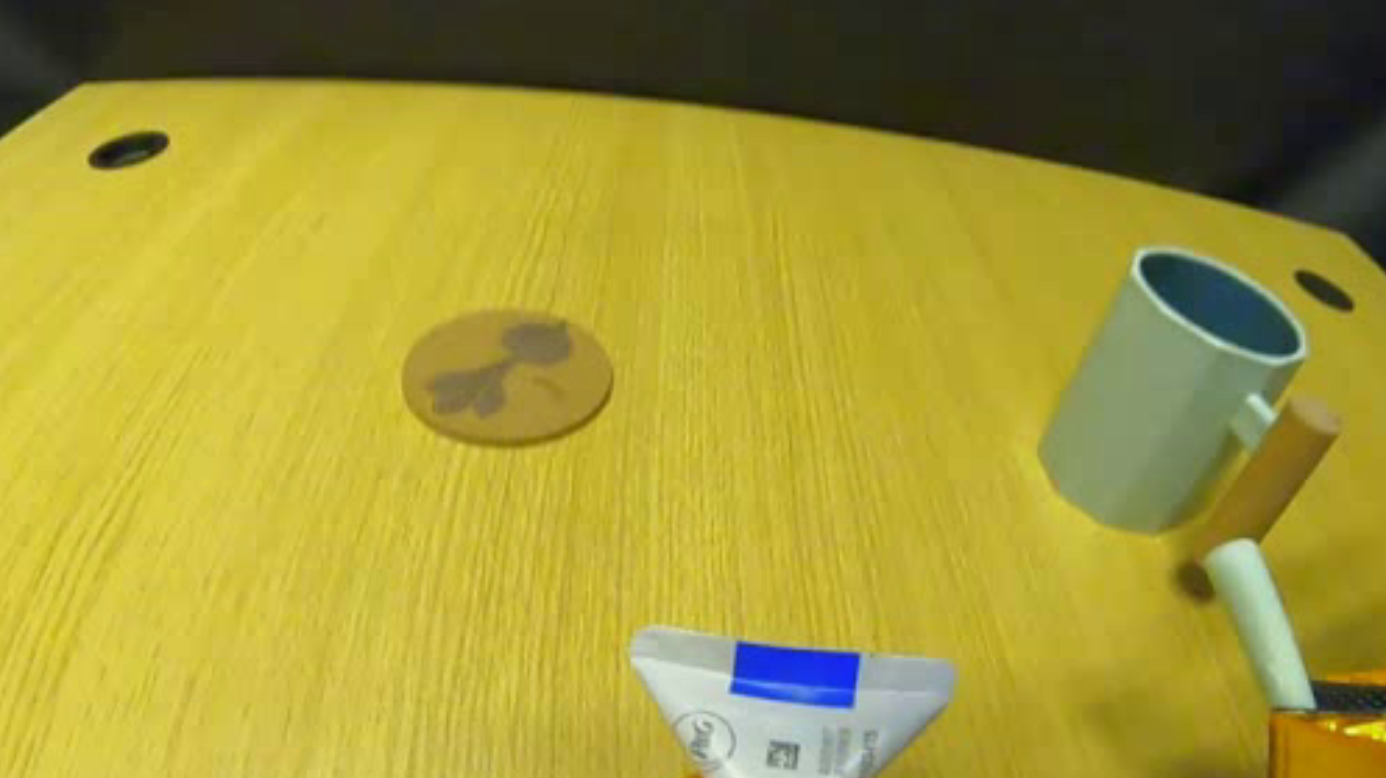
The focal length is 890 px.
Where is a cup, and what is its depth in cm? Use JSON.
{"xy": [1161, 386], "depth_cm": 30.6}
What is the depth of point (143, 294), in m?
0.334
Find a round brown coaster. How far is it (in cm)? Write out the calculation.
Pixel: (508, 377)
Edge pixels: (402, 379), (612, 379)
Apparent size = 612 - 402 = 210 px
True size ≈ 8.5 cm
Distance = focal length * true size / apparent size = 890 * 8.5 / 210 = 36.0 cm
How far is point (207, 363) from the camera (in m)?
0.312
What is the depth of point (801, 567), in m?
0.302
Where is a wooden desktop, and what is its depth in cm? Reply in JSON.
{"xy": [124, 525], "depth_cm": 24.1}
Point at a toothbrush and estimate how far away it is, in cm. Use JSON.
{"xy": [1281, 665], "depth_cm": 16.1}
